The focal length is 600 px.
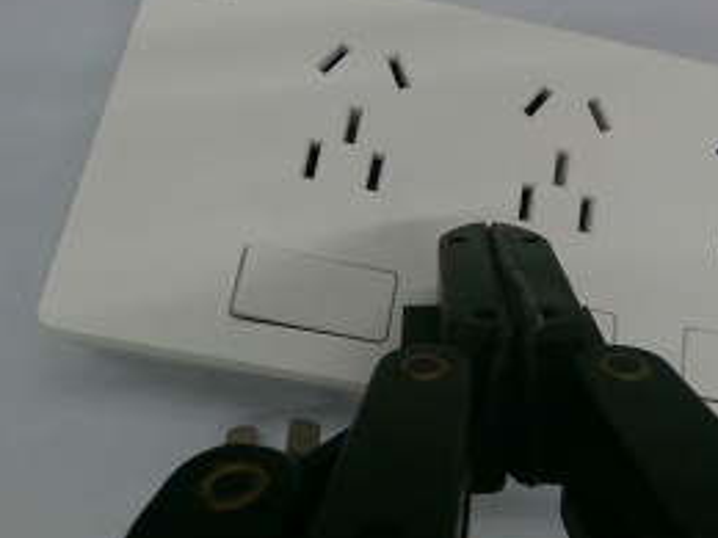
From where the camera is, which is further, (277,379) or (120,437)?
(120,437)

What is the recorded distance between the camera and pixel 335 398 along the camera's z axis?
0.14m

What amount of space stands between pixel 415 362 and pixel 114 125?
0.08 m

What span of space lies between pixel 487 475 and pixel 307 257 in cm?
5.5

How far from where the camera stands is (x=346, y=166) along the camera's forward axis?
4.81 inches

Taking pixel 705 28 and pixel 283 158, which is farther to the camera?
pixel 705 28

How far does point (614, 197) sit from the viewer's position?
0.12 m

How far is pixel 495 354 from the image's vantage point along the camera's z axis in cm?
7.9

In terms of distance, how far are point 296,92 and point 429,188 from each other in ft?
0.11

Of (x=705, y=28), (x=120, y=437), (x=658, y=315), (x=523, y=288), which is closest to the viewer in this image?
(x=523, y=288)

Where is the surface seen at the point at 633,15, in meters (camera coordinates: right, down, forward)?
(0.076, -0.071, 0.157)

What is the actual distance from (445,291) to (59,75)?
0.12 metres

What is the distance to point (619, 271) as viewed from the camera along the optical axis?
11.6 cm

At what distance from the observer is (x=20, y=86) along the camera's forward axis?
154 millimetres

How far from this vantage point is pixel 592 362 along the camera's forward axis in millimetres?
72

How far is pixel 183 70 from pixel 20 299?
0.06 metres

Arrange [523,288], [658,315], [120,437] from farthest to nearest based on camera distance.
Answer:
[120,437]
[658,315]
[523,288]

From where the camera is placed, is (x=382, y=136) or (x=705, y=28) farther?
(x=705, y=28)

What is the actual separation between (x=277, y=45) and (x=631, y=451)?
106 millimetres

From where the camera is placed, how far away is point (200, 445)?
0.13 metres

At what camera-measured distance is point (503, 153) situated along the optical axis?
12.2 centimetres

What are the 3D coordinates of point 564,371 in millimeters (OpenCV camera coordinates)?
(27, 13, 75)

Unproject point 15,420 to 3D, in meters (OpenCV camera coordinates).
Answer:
(-0.071, 0.032, 0.136)
